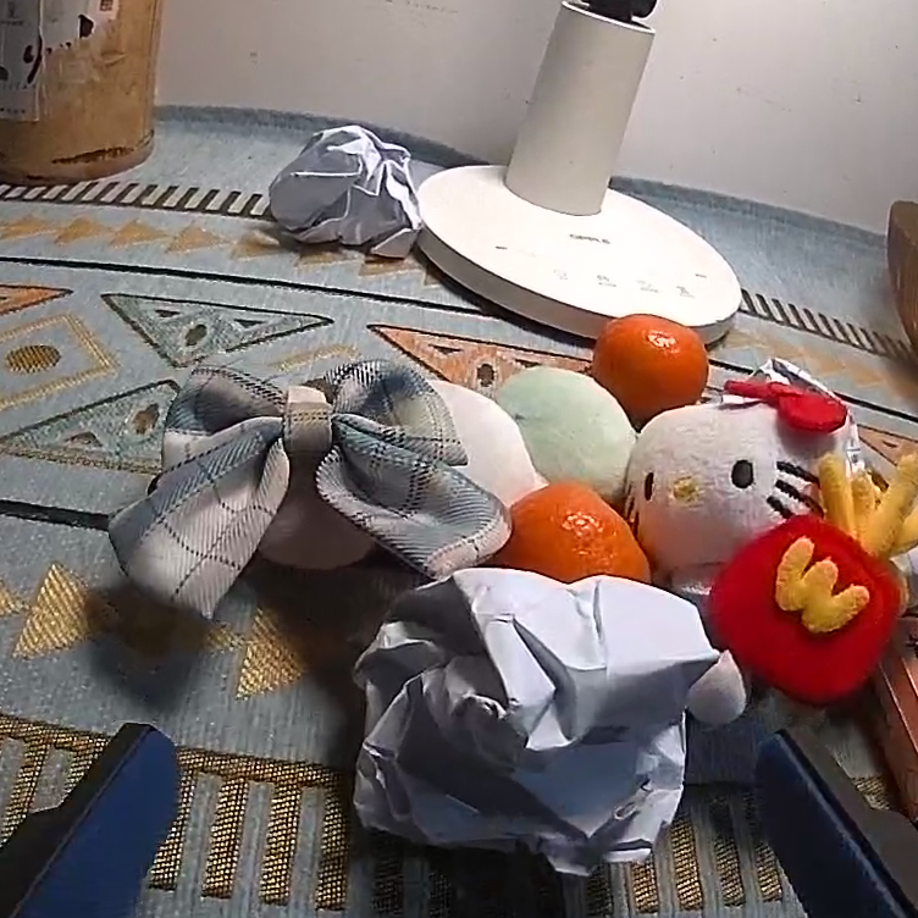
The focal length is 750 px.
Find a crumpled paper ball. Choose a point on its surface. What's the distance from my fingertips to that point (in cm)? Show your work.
Where the fingertips would meet: pixel (460, 717), depth ≈ 13.1 cm
Crumpled paper ball: pixel (532, 708), depth ≈ 10.2 cm
Forward = object depth - fingertip depth = 10.2 - 13.1 = -2.9 cm
Right of the fingertips ≈ 1.0 cm
Down from the fingertips ≈ -0.9 cm
Distance = √(forward² + right² + down²) = √((-2.9)² + 1.0² + (-0.9)²) = 3.2 cm
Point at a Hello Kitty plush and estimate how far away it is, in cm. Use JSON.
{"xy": [725, 476], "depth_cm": 15.7}
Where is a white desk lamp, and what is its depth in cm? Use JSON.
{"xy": [579, 244], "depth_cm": 31.4}
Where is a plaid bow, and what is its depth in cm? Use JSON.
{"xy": [390, 444], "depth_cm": 15.4}
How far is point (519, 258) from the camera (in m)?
0.290
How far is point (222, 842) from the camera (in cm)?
12.9
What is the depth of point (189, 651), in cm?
15.7
